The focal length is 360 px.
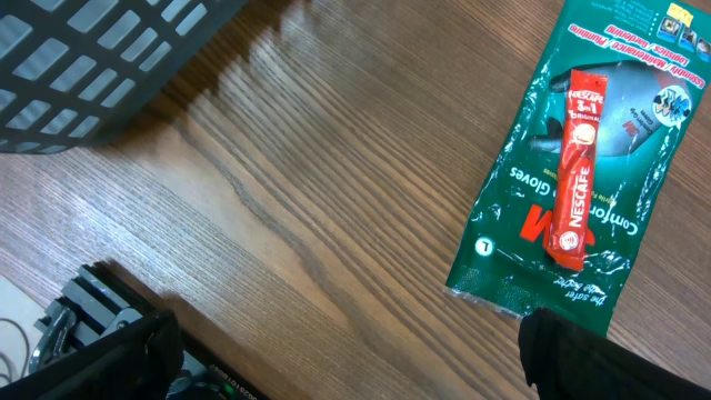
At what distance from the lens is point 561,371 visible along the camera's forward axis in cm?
8.2

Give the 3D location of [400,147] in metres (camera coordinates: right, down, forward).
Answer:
(0.036, -0.045, 0.301)

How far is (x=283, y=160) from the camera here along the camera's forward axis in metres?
0.300

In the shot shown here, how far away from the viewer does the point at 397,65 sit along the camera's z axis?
304mm

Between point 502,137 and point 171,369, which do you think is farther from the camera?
point 502,137

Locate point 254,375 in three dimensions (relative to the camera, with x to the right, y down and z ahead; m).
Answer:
(-0.084, 0.143, 0.294)

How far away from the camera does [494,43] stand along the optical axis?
1.001 ft

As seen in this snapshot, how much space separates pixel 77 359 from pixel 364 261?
0.240 m

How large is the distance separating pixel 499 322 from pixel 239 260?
22.1 cm

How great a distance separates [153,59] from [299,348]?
244 mm

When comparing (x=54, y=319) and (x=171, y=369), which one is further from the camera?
(x=54, y=319)

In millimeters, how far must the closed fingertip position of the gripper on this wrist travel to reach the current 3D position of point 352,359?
221

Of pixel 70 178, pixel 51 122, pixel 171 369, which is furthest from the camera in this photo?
pixel 70 178

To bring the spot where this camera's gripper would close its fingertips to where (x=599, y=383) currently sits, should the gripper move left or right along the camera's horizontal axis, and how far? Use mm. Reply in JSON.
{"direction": "right", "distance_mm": 48}

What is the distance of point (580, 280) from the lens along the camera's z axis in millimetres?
281

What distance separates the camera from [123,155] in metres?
0.299

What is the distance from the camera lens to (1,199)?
29.7 centimetres

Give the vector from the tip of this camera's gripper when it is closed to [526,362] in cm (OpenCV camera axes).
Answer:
(4.9, 1.2, 0.6)

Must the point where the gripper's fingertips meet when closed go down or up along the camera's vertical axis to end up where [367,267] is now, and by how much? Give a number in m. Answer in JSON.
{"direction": "down", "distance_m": 0.021}

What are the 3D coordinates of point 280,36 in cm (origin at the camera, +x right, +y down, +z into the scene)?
(-6.5, -13.9, 30.4)

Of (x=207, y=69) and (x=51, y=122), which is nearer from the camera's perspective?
(x=51, y=122)

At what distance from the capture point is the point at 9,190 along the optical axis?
29.7 centimetres

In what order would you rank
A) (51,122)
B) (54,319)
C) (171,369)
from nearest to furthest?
(171,369) < (51,122) < (54,319)

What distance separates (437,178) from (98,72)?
0.810 ft

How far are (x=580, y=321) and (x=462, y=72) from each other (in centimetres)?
22.3

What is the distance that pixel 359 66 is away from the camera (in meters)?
0.303

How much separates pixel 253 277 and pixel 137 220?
10.8 centimetres
